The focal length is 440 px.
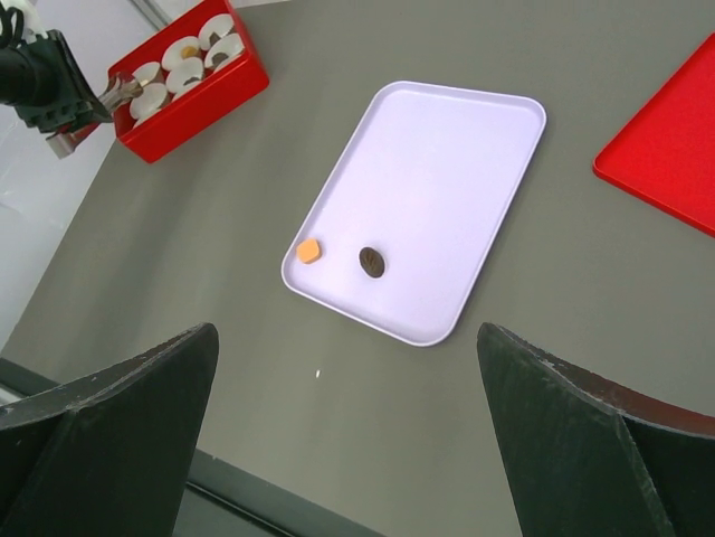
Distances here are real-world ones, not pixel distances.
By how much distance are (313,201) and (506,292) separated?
26.5 centimetres

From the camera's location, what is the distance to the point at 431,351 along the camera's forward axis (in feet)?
1.424

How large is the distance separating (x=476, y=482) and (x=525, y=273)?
199mm

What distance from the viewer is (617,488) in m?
0.071

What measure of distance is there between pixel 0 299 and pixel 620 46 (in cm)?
97.1

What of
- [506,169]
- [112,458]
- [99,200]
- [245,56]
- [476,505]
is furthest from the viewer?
[99,200]

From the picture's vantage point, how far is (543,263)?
42.6 centimetres

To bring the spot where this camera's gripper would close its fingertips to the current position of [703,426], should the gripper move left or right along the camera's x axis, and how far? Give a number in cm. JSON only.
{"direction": "right", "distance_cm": 5.7}

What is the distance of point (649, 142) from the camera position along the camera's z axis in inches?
17.00

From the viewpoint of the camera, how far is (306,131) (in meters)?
0.612

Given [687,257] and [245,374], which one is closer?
[687,257]

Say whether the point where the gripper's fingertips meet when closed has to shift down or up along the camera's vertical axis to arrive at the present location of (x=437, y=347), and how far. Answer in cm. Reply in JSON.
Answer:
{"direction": "down", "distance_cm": 5.4}

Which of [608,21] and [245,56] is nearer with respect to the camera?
[608,21]

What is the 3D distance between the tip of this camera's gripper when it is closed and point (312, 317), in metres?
0.353

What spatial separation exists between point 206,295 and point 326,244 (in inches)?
6.97

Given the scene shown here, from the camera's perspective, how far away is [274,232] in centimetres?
56.5

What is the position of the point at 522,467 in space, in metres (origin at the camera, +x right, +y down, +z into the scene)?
(0.042, 0.050, 0.111)

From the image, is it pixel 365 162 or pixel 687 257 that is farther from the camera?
pixel 365 162

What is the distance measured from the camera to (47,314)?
0.674 meters

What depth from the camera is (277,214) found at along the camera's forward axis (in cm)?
57.3

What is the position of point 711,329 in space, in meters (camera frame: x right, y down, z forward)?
(0.293, 0.047, 0.358)

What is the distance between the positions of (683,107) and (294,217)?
1.433ft

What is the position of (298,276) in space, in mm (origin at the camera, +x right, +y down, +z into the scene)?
(-70, 5, 523)

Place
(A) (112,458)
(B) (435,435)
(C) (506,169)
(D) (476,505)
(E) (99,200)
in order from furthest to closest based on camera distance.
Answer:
(E) (99,200)
(C) (506,169)
(B) (435,435)
(D) (476,505)
(A) (112,458)

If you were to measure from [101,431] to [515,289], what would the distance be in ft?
1.317

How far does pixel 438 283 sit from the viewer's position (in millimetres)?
457

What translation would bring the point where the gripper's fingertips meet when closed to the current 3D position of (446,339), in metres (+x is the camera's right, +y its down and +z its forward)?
(0.092, 0.046, 0.284)
